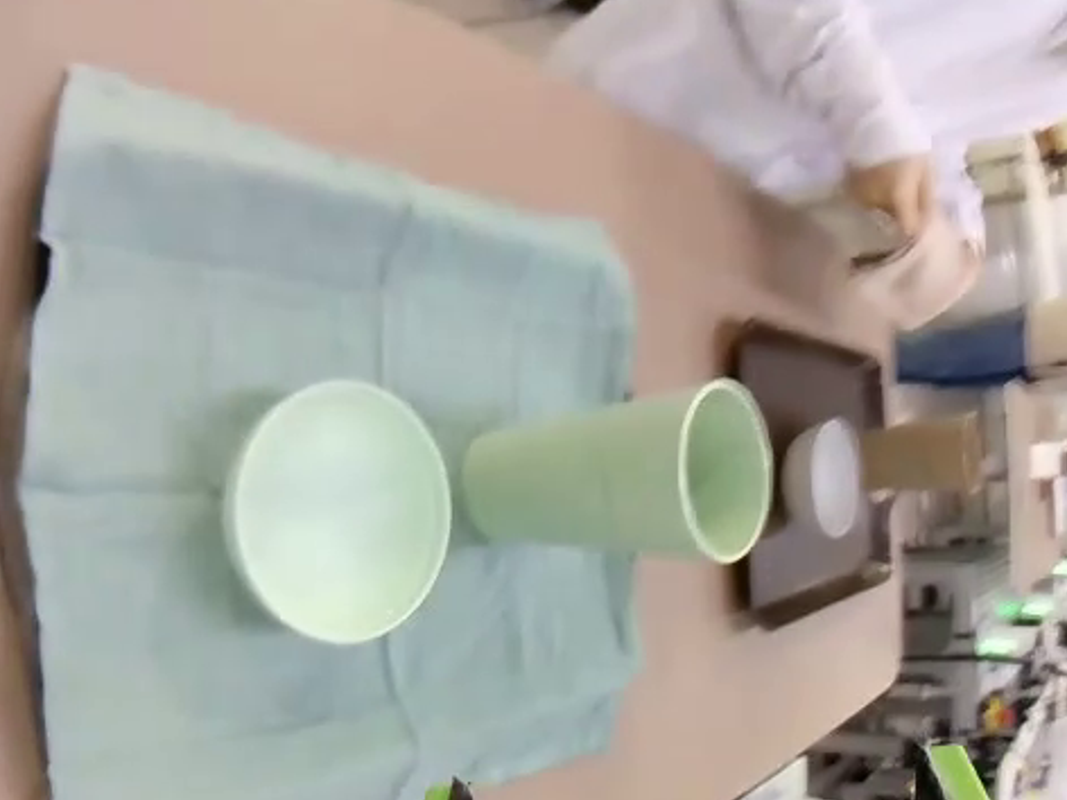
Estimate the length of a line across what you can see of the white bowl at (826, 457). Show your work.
True size ≈ 10.7 cm
Edge pixels: (822, 423), (822, 534)
Size in the image = 534 - 423 = 111 px
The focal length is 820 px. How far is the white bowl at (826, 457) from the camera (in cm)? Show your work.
Depth = focal length · true size / size in the image = 820 · 10.7 / 111 = 79.0 cm
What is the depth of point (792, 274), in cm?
87.4
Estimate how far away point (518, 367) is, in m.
0.527
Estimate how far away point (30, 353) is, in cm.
27.5
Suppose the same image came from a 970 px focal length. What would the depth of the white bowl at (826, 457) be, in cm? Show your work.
Depth = focal length · true size / size in the image = 970 · 10.7 / 111 = 93.5 cm
